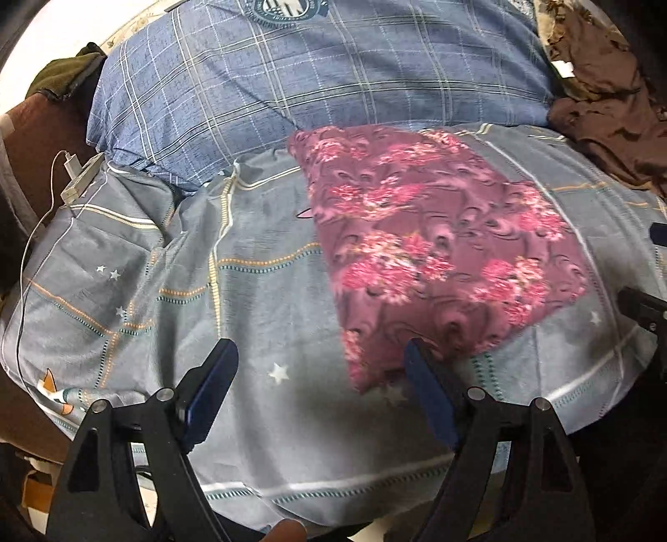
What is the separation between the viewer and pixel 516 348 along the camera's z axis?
15.3 cm

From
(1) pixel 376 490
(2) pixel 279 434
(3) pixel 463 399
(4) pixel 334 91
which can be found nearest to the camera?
(3) pixel 463 399

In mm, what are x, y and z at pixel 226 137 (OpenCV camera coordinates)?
(-174, -242, 381)

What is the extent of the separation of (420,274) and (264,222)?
197 mm

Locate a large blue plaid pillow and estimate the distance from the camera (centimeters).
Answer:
(313, 84), 33.8 centimeters

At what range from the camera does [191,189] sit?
422mm

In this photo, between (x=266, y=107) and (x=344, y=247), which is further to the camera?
(x=266, y=107)

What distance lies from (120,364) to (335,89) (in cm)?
50.8

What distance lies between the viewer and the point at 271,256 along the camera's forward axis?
0.256 metres

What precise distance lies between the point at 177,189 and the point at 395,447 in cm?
51.9

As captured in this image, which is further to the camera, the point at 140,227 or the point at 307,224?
the point at 140,227

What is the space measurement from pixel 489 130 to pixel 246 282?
0.441 m

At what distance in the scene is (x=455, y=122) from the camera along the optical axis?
360mm

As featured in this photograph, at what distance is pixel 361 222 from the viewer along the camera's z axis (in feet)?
0.649

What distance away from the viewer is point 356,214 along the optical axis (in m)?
0.206

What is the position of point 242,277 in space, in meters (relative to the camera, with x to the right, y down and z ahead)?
(-0.084, 0.002, 0.249)

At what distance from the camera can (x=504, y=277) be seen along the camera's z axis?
149 millimetres

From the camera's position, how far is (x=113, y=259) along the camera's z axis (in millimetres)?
305

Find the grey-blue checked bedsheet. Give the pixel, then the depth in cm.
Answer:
(259, 317), 22.2 cm
